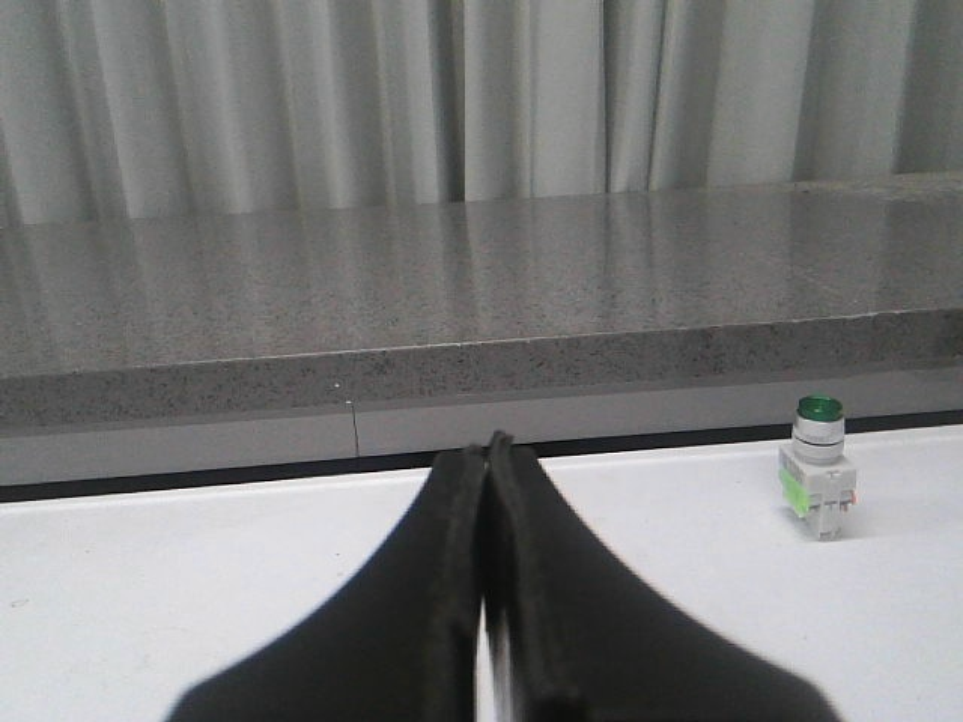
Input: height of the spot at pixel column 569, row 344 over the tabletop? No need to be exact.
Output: about 4 inches
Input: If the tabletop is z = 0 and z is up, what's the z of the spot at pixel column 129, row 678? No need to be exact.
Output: about 0 inches
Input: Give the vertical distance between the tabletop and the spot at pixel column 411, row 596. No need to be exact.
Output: about 9 inches
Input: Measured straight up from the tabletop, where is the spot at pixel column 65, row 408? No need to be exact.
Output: about 3 inches
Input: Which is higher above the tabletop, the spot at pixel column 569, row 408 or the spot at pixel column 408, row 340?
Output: the spot at pixel column 408, row 340
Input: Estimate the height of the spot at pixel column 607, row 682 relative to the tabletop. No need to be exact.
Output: about 9 inches
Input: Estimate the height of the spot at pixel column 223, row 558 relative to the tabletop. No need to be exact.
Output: about 0 inches
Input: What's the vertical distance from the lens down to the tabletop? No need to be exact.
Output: about 11 inches
